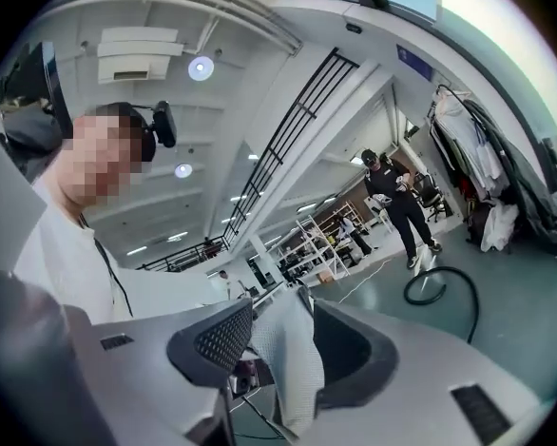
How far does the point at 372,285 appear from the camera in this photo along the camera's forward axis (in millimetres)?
1705

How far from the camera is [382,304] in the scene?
1218mm

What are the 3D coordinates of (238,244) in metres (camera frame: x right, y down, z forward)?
(-1.404, 0.756, 4.829)

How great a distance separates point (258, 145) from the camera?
341.1 cm

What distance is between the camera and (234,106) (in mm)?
3178

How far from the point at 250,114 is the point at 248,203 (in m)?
2.421

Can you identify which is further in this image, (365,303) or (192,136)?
(192,136)

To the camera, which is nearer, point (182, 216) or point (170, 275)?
point (170, 275)

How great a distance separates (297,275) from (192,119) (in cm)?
499.7

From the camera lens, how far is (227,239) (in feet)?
18.618

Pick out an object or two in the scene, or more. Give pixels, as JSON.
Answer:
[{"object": "bag", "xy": [290, 371]}]

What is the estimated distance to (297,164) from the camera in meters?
2.640

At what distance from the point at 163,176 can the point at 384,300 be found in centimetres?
579.3

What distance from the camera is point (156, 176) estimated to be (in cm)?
345.2

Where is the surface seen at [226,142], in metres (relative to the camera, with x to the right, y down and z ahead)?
(-1.506, -2.353, 3.739)

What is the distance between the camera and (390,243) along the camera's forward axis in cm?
303.3

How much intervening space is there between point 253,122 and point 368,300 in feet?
14.388
